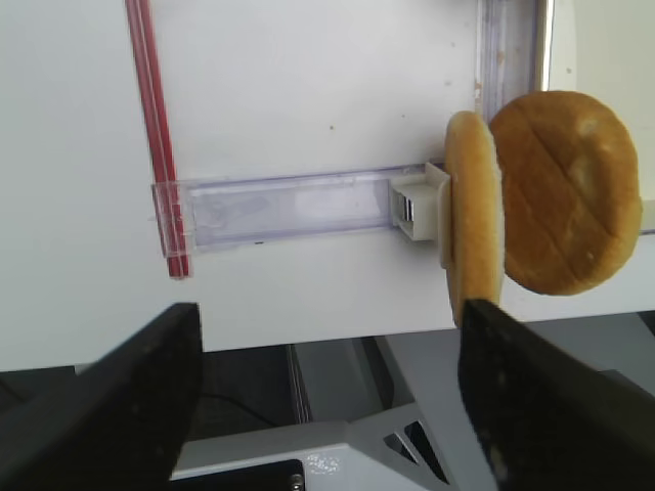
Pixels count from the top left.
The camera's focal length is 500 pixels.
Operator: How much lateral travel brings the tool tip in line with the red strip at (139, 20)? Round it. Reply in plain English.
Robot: The left-right offset of the red strip at (139, 20) with respect to the end effector is 0.09 m to the left.
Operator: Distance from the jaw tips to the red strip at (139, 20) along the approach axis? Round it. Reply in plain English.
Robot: Projected onto the approach axis, the distance from the fingertips to the red strip at (139, 20) comes to 0.15 m.
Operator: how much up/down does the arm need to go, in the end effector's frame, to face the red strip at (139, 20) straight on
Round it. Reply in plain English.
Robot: In the gripper's frame, the red strip at (139, 20)'s up/down displacement from the approach line is 0.07 m up.
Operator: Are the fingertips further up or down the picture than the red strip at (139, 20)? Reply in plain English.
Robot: In the picture, the fingertips appear further down.
